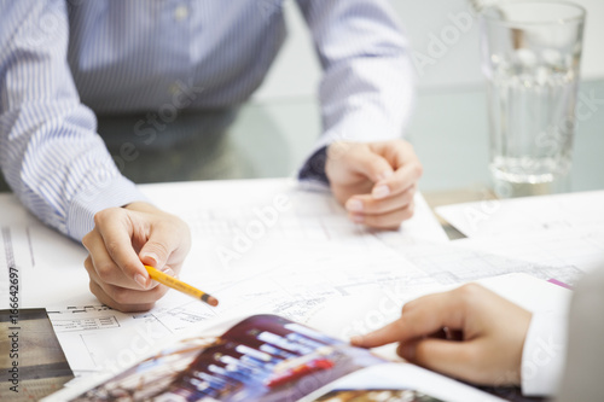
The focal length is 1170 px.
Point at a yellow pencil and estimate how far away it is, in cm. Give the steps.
Position in the image: (180, 286)
Edges: (145, 267), (218, 304)
Size in the image = √((218 - 145)² + (304 - 267)²) = 82 px
Physical size ≈ 7.0 cm
Depth = focal length · physical size / size in the image = 1170 · 7.0 / 82 = 99.9 cm
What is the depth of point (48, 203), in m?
1.234
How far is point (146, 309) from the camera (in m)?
1.055
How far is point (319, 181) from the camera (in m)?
1.374
